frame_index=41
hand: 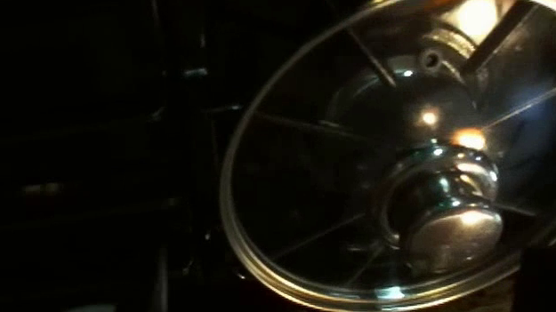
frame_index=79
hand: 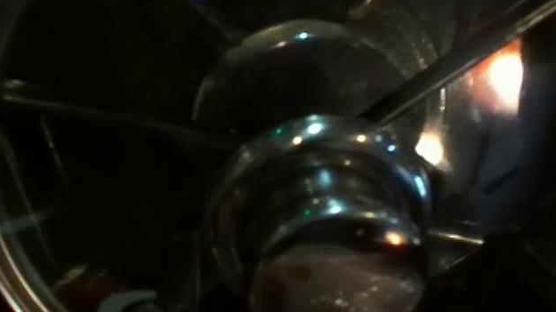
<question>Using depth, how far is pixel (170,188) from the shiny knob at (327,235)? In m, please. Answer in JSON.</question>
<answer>{"estimate_m": 0.101}</answer>
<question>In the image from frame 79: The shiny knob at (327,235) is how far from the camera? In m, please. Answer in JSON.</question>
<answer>{"estimate_m": 0.152}</answer>
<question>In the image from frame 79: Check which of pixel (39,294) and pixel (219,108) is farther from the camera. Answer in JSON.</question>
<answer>{"estimate": "pixel (219,108)"}</answer>
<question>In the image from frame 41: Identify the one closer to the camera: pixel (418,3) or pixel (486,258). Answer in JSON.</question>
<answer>{"estimate": "pixel (418,3)"}</answer>
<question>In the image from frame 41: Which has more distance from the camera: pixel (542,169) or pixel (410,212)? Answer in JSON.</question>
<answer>{"estimate": "pixel (542,169)"}</answer>
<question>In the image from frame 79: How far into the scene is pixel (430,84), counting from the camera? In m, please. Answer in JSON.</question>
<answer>{"estimate_m": 0.196}</answer>
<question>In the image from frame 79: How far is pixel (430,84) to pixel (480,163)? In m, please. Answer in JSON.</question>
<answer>{"estimate_m": 0.062}</answer>
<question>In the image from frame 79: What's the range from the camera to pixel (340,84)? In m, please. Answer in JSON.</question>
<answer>{"estimate_m": 0.227}</answer>
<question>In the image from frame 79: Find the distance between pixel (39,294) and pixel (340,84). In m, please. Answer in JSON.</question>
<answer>{"estimate_m": 0.120}</answer>
